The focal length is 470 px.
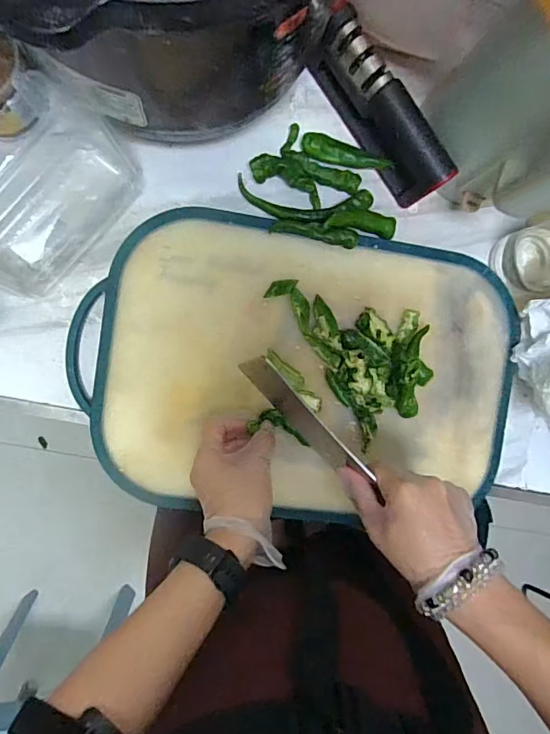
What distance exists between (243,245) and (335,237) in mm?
93

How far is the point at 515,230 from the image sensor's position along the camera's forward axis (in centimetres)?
52.0

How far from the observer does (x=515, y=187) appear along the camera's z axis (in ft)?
1.270

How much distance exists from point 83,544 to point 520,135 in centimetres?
140.6

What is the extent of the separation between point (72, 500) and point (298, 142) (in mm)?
1222

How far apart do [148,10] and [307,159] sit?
24.5 cm

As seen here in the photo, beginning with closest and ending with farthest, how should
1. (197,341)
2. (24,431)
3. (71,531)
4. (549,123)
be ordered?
1. (549,123)
2. (197,341)
3. (24,431)
4. (71,531)

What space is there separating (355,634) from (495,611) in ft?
0.344

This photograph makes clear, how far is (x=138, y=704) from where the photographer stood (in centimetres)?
29.5

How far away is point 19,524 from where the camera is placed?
133.1 centimetres

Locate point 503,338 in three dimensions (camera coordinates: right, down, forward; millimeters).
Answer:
(255, -32, 529)

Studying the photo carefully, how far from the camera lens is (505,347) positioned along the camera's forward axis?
529 mm

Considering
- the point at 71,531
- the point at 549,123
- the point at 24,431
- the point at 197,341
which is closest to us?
the point at 549,123

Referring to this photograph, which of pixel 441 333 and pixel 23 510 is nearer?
pixel 441 333

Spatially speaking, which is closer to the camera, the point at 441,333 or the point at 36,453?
the point at 441,333

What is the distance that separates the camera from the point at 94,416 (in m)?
0.478

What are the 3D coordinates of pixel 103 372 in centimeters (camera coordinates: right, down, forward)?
(-17.3, 0.5, 47.6)

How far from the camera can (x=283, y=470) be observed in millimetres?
501

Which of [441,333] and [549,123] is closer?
[549,123]

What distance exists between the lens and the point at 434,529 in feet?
1.155

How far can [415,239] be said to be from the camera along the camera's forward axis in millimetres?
534

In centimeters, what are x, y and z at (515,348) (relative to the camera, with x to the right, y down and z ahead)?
(26.7, -2.0, 52.6)

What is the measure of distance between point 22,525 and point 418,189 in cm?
136.0
